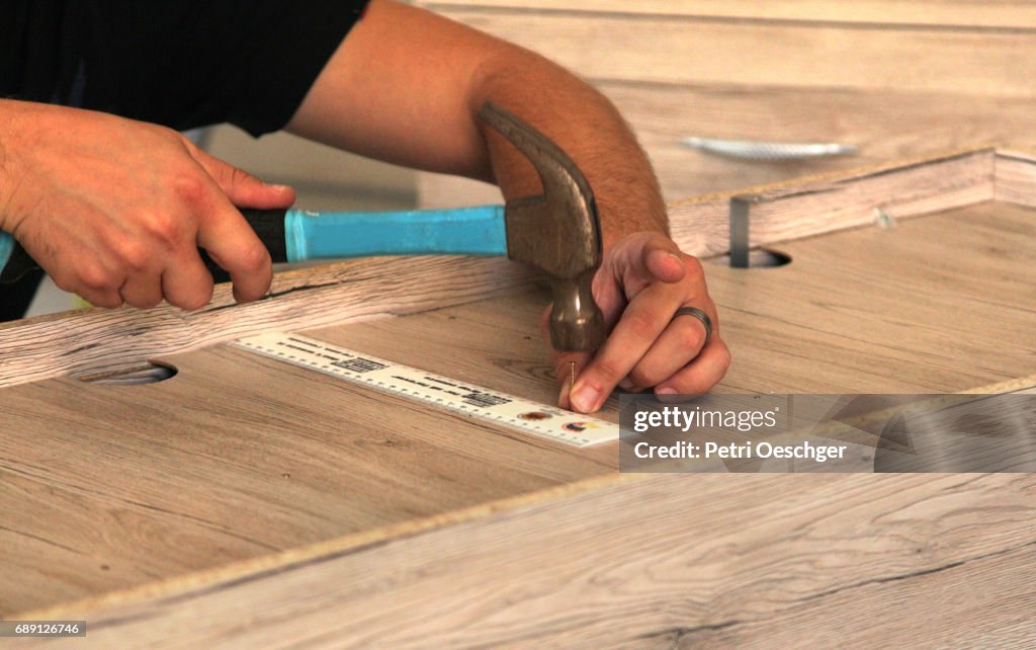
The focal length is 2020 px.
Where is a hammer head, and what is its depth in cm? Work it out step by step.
Location: (555, 232)
Opposite edges: (493, 103), (591, 350)
Size in the image = √((591 − 493)² + (350 − 103)²) = 266 px
Actual size ≈ 12.8 cm
Depth = focal length × actual size ÷ size in the image = 2020 × 12.8 ÷ 266 = 97.2 cm
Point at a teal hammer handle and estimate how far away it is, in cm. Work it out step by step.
Location: (396, 232)
Opposite edges: (286, 236), (506, 230)
Size in the image = √((506 − 286)² + (236 − 230)²) = 220 px
Actual size ≈ 11.2 cm
Depth = focal length × actual size ÷ size in the image = 2020 × 11.2 ÷ 220 = 102.8 cm
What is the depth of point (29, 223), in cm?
102.5
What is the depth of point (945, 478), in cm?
93.7
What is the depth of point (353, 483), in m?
0.889
